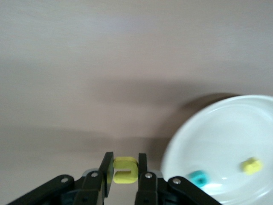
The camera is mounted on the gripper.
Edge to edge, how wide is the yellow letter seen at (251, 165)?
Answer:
I'd estimate 2.9 cm.
